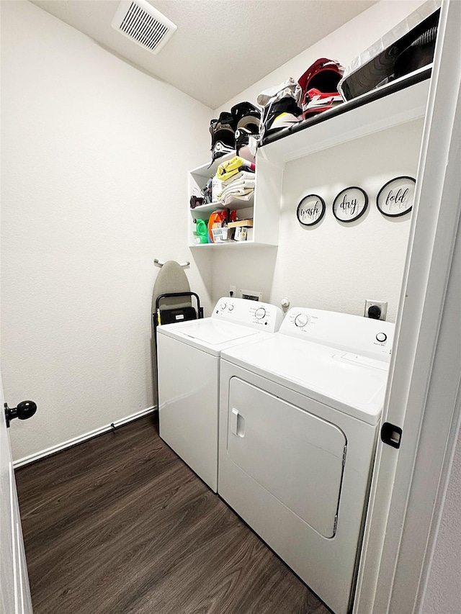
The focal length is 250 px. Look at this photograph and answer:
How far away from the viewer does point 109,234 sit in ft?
6.14

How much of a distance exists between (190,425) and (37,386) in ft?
3.46

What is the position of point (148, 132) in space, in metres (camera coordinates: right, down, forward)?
(-0.64, -1.36, 1.98)

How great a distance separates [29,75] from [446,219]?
222cm

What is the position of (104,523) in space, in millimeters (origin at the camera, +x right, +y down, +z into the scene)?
(-663, 1144, 1340)

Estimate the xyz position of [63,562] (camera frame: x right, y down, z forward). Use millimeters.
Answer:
(-767, 1171, 1163)

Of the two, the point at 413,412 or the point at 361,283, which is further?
the point at 361,283

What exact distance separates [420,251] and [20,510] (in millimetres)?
2171

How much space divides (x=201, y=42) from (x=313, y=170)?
112 centimetres

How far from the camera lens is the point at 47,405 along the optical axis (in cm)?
173

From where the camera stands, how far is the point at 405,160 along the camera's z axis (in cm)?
133

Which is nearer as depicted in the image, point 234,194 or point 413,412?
point 413,412

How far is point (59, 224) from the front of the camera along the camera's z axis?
1665 mm

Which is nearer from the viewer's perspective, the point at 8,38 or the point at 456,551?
the point at 456,551

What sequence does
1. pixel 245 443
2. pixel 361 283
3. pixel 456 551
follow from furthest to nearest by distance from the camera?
pixel 361 283
pixel 245 443
pixel 456 551

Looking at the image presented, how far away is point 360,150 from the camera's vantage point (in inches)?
58.8

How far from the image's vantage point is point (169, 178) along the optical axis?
2.14 m

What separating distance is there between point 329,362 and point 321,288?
0.65 m

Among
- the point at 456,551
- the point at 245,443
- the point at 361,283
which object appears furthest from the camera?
the point at 361,283

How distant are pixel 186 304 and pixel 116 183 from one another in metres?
1.08

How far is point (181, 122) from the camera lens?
215 centimetres

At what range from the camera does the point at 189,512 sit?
4.60 ft

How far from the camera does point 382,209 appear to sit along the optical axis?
4.68 ft
